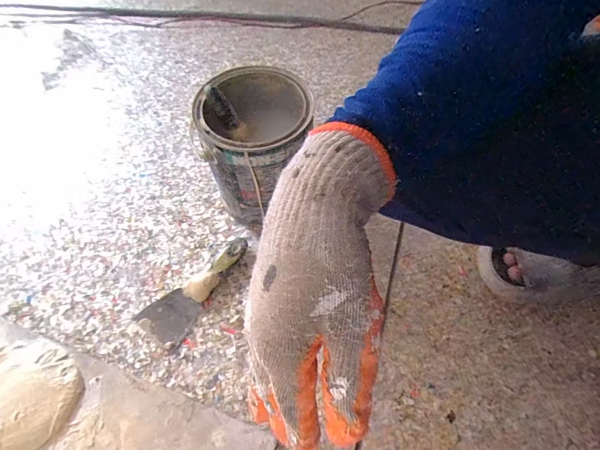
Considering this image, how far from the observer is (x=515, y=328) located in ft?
1.692

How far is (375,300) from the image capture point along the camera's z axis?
18.7 centimetres

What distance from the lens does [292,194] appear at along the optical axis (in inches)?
7.40

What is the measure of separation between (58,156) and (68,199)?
115 millimetres

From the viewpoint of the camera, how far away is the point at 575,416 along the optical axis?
1.493 feet

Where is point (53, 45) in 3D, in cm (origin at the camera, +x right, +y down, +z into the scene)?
(-60.9, -44.4, 88.5)

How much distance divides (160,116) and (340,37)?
1.568ft

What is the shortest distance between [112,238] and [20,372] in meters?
0.222

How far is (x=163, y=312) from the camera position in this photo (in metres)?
0.515

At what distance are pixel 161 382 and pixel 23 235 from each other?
0.364 m

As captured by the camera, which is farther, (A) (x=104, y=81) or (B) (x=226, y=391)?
(A) (x=104, y=81)

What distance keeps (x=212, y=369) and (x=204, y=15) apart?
0.874 m

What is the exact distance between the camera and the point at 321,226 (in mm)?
178

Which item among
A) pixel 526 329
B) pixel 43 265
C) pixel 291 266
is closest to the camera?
pixel 291 266

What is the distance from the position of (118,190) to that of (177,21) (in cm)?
52.7

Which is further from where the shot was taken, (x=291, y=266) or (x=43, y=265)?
(x=43, y=265)

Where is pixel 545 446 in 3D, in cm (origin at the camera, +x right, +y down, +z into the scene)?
(30.1, 27.1, 43.9)

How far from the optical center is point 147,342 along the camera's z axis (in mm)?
510

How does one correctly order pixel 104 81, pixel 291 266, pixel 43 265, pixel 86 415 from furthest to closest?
1. pixel 104 81
2. pixel 43 265
3. pixel 86 415
4. pixel 291 266

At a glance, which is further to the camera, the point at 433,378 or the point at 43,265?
the point at 43,265

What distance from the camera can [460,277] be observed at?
557mm

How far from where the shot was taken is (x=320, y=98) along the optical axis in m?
0.773

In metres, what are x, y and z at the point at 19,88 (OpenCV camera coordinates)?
(-0.632, -0.307, 0.806)
